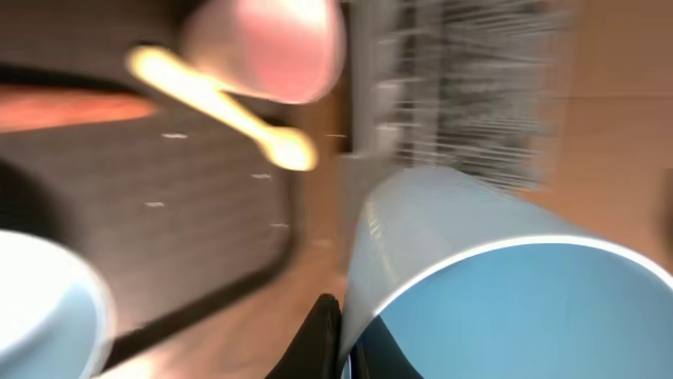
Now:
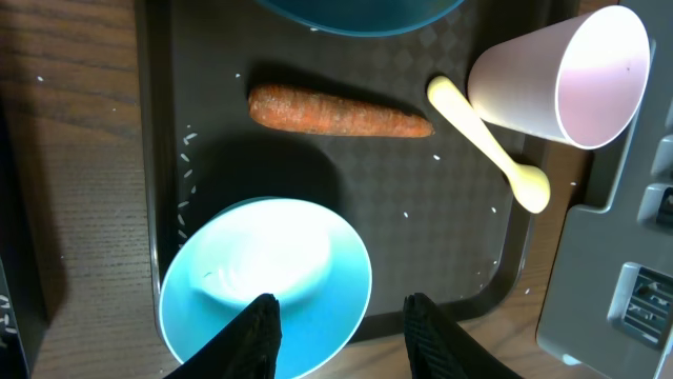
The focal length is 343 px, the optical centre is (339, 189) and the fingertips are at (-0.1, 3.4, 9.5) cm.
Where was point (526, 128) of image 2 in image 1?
[252, 93]
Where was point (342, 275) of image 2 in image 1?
[76, 316]
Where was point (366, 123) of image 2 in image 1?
[40, 111]
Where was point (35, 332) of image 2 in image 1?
out of view
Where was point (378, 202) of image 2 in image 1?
[110, 200]
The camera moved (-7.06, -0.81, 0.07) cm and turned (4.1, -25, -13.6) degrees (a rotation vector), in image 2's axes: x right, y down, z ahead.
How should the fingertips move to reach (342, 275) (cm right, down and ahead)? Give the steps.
Match in image 1: (76, 316)
Lens distortion: small
With the camera's turn undone = (76, 316) rotated by (-4.1, 25, 13.6) degrees = (240, 277)
Disparity in x = 240 − 342 = -102 px
Pixels from centre = 240 − 339 = -99 px
Depth = (focal length × move right − pixels from centre × move ahead) / disparity = (343 × (-7.06) − (-99) × 0.07) / (-102) = (-2421.58 − (-6.93)) / (-102) = -2414.65 / (-102) = 23.7 cm
Right of the camera = (x − centre x) × depth / focal length = (342 − 339) × 23.7 / 343 = 0.2 cm
Down from the camera = (y − centre y) × depth / focal length = (275 − 189) × 23.7 / 343 = 5.9 cm
From the fingertips = (right, down, depth) − fingertips = (0.2, 5.9, 23.7) − (-0.1, 3.4, 9.5) = (0.3, 2.5, 14.2) cm
Would the fingertips close on that exact spot? no
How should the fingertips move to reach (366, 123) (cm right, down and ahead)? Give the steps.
Match in image 1: (40, 111)
Lens distortion: small
With the camera's turn undone = (40, 111) rotated by (-4.1, 25, 13.6) degrees = (258, 112)
Disparity in x = 258 − 366 = -108 px
Pixels from centre = 258 − 339 = -81 px
Depth = (focal length × move right − pixels from centre × move ahead) / disparity = (343 × (-7.06) − (-81) × 0.07) / (-108) = (-2421.58 − (-5.67)) / (-108) = -2415.91 / (-108) = 22.4 cm
Right of the camera = (x − centre x) × depth / focal length = (366 − 339) × 22.4 / 343 = 1.8 cm
Down from the camera = (y − centre y) × depth / focal length = (123 − 189) × 22.4 / 343 = -4.3 cm
From the fingertips = (right, down, depth) − fingertips = (1.8, -4.3, 22.4) − (-0.1, 3.4, 9.5) = (1.9, -7.7, 12.9) cm
Would the fingertips close on that exact spot? no
